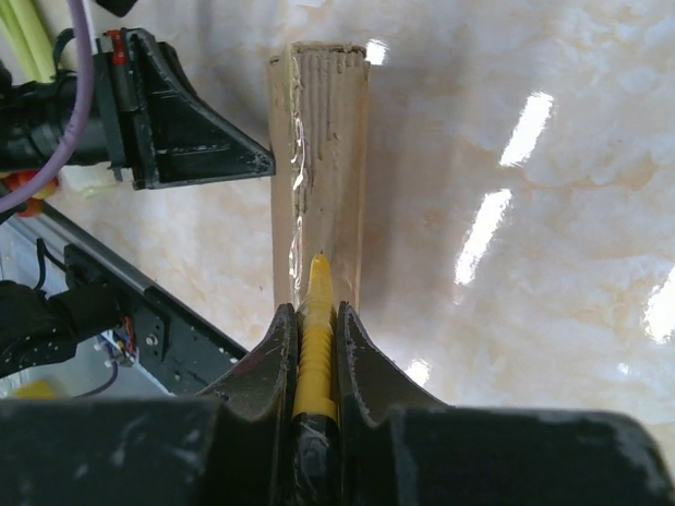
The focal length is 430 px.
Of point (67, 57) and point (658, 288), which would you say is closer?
point (658, 288)

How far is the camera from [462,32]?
0.24 metres

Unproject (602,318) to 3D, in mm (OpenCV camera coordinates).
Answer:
(153, 38, 246)

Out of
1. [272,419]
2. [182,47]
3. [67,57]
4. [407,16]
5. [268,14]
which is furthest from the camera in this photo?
[67,57]

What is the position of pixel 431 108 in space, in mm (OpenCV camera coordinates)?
(57, -88, 261)

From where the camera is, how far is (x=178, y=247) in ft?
1.44

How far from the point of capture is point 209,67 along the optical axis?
34.3 cm

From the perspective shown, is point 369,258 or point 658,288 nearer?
point 658,288

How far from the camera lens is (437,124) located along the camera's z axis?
10.33 inches

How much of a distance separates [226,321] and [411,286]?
21.3cm

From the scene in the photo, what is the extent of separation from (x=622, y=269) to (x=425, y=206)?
0.382 feet

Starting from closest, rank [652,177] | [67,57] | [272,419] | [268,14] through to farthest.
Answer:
[272,419] < [652,177] < [268,14] < [67,57]

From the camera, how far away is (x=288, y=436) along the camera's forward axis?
0.09 m

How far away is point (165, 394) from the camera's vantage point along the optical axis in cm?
53.1

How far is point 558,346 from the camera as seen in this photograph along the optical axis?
263mm

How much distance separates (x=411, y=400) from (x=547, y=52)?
220 millimetres

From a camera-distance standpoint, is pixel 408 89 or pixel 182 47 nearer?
pixel 408 89

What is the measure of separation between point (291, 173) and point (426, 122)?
115 mm

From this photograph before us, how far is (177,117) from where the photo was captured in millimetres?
281

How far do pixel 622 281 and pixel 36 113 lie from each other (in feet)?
1.21

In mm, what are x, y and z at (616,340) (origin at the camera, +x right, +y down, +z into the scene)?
(161, 51, 245)

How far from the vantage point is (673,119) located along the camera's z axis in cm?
20.3

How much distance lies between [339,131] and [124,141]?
0.527 ft
